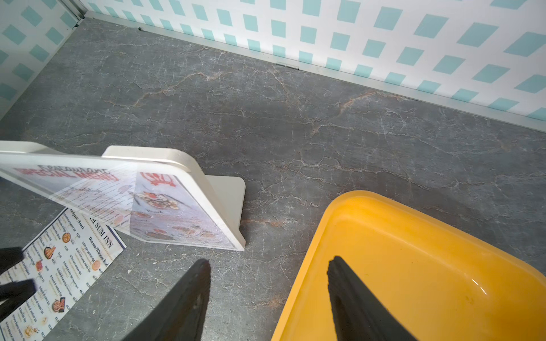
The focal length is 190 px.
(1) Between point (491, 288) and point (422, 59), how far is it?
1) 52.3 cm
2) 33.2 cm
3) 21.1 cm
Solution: 2) 33.2 cm
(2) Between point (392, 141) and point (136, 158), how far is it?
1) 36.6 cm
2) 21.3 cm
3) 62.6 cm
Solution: 1) 36.6 cm
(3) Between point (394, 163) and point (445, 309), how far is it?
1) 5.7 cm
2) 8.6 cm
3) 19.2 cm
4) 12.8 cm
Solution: 3) 19.2 cm
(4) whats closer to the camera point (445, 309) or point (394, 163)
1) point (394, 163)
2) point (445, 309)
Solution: 2) point (445, 309)
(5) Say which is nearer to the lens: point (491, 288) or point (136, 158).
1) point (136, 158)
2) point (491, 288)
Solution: 1) point (136, 158)
